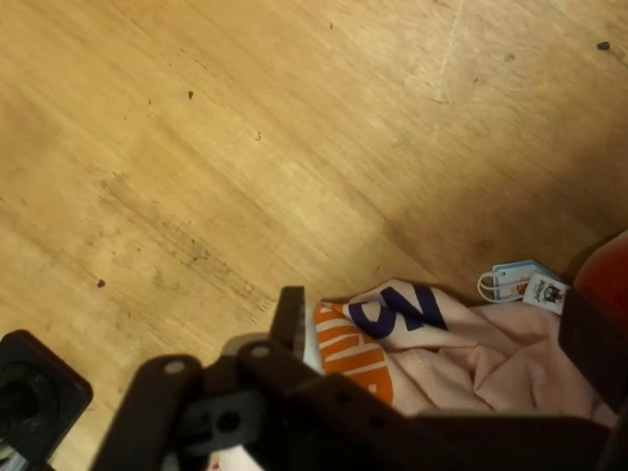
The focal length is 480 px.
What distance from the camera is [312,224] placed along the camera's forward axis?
301 millimetres

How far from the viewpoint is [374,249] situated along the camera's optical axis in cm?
29.4

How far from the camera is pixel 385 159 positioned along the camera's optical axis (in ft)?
0.930

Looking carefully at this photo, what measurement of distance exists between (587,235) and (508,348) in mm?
80

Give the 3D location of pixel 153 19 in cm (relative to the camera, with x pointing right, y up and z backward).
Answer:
(-9.8, 13.3, -30.3)

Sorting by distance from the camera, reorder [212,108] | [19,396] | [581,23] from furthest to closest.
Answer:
1. [19,396]
2. [212,108]
3. [581,23]

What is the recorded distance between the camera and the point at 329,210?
29.7 centimetres

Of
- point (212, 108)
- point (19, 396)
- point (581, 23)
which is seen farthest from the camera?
point (19, 396)

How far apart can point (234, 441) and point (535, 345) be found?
0.630ft

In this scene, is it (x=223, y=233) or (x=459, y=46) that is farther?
(x=223, y=233)

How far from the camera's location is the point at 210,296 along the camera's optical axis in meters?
0.325

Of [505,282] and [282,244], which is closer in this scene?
[505,282]

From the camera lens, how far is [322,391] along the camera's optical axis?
92mm

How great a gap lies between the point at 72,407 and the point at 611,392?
35.1cm

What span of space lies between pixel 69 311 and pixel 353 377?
220 millimetres

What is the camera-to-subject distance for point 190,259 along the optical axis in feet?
1.062

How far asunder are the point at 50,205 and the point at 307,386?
31.0 cm

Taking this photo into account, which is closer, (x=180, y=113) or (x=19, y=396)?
(x=180, y=113)

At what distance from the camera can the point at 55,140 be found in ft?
1.093

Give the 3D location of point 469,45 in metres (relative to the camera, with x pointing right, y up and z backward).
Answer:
(0.086, 0.106, -0.263)

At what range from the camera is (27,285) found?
35.8 cm

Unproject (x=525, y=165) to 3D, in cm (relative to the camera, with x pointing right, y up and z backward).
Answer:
(12.0, 4.0, -26.6)
